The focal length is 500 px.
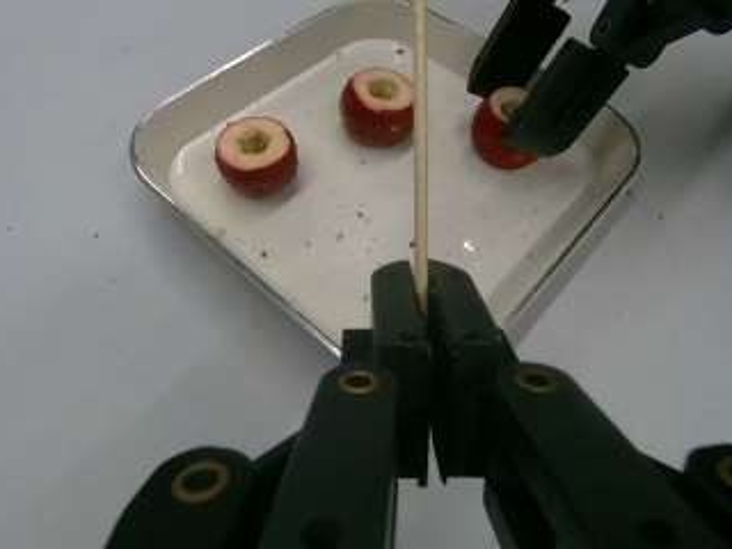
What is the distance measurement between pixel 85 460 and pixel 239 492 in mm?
112

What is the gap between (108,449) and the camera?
140mm

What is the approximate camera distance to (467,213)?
0.186 metres

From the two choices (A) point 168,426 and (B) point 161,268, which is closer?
(A) point 168,426

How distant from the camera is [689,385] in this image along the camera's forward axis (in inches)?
6.13

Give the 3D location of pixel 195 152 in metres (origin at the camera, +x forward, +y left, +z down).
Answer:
(0.198, 0.068, -0.049)

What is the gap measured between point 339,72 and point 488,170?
3.33 inches

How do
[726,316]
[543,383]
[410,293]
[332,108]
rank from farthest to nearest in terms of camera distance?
[332,108] > [726,316] > [410,293] > [543,383]

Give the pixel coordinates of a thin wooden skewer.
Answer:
(422, 138)

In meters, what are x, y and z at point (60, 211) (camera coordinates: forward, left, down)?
(0.184, 0.114, -0.023)

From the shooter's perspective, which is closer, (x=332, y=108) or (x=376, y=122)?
(x=376, y=122)

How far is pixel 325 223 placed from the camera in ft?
0.594

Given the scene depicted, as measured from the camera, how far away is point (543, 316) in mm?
167

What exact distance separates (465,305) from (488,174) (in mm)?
128

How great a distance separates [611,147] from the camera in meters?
0.197

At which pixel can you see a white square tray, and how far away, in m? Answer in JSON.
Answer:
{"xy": [154, 138], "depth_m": 0.186}

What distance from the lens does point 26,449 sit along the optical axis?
5.48 inches

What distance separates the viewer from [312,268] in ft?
0.560

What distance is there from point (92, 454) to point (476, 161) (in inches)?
6.59
